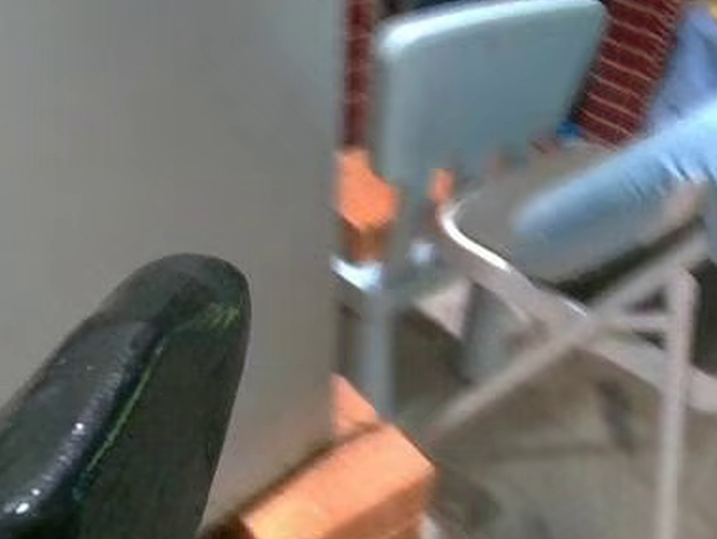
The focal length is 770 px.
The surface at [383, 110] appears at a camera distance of 0.773 m.
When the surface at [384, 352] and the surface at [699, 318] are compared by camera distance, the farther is the surface at [384, 352].
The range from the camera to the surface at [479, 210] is 0.884 m.
